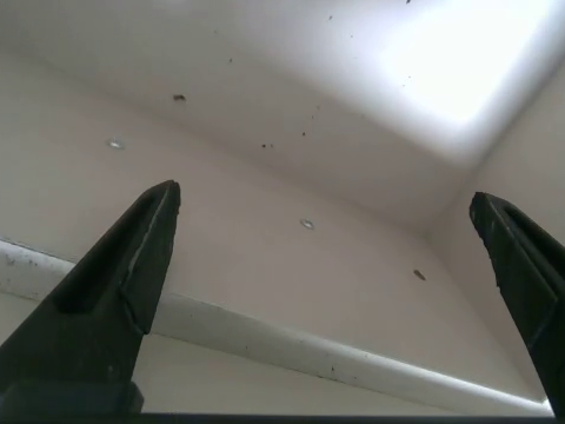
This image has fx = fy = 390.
[INFO] 3D distance between the point at x=519, y=106 and the point at x=421, y=176 (inches): 2.9
[INFO] 3D distance between the point at x=554, y=181 and the point at x=392, y=365 (inches): 5.4
[INFO] 3D distance between the point at x=144, y=50 and the point at x=426, y=178 (inches): 7.4
[INFO] the point at x=426, y=178 distance from lens (inches): 10.1
